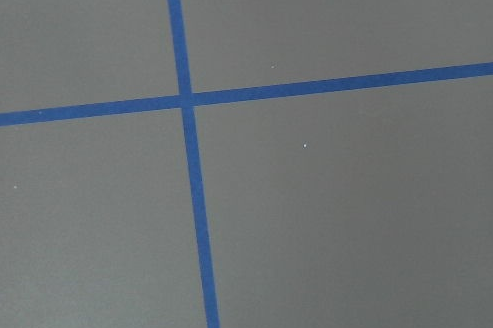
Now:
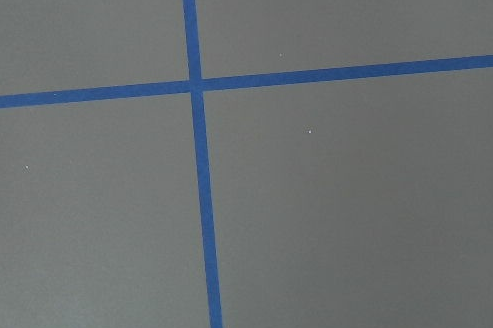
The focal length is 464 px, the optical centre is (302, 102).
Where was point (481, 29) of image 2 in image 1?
[479, 36]
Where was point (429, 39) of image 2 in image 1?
[426, 47]
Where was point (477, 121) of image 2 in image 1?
[475, 130]
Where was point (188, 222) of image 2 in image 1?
[182, 239]
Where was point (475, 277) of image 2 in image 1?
[474, 286]
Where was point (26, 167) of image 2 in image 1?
[14, 188]
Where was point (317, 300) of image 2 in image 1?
[315, 314]
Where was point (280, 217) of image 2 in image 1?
[276, 232]
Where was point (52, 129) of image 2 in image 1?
[39, 148]
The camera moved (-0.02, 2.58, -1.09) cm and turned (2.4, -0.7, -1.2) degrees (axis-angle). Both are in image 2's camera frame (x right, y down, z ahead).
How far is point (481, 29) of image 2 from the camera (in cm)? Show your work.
Same point in image 1: (479, 36)
Lens distortion: small
Corrected for the turn = (479, 36) rotated by (-2.4, 0.7, 1.2) degrees = (486, 59)
Shift in y = 59 − 29 = 30 px
Pixels from centre = 59 − 102 = -43 px
Depth = (focal length × move down − pixels from centre × move ahead) ÷ shift = (464 × 2.58 − (-43) × (-1.09)) ÷ 30 = (1197.12 − 46.87) ÷ 30 = 1150.25 ÷ 30 = 38.3 cm
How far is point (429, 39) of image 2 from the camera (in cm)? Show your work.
Same point in image 1: (426, 47)
Lens distortion: small
Corrected for the turn = (426, 47) rotated by (-2.4, 0.7, 1.2) degrees = (433, 69)
Shift in y = 69 − 39 = 30 px
Pixels from centre = 69 − 102 = -33 px
Depth = (focal length × move down − pixels from centre × move ahead) ÷ shift = (464 × 2.58 − (-33) × (-1.09)) ÷ 30 = (1197.12 − 35.97) ÷ 30 = 1161.15 ÷ 30 = 38.7 cm
